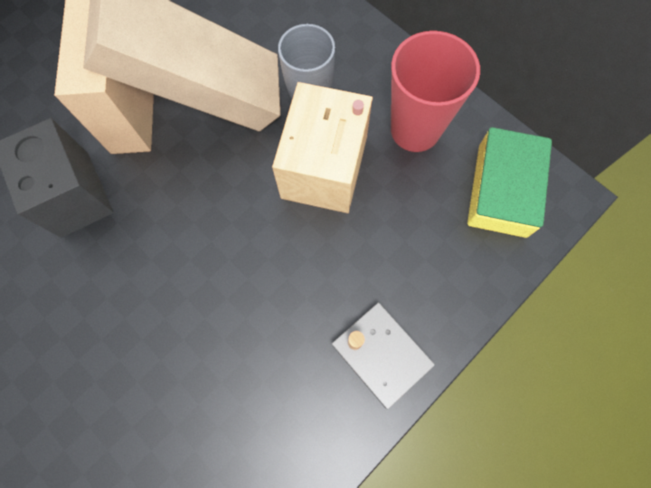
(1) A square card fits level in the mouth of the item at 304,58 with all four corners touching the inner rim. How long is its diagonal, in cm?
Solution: 5
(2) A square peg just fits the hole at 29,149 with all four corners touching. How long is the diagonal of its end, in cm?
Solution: 3
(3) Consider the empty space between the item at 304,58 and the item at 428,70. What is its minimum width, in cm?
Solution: 6
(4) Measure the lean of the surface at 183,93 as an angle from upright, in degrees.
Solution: 0
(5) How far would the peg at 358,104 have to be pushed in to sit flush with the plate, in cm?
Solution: 1
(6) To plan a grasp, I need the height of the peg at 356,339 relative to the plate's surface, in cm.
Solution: 4
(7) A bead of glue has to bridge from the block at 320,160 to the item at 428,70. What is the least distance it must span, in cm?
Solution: 2
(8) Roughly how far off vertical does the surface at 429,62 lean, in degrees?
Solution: 6
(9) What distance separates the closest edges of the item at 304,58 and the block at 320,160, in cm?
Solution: 1
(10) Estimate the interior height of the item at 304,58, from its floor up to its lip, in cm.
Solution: 8
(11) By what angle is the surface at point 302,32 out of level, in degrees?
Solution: 90
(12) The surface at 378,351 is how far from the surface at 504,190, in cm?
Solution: 21
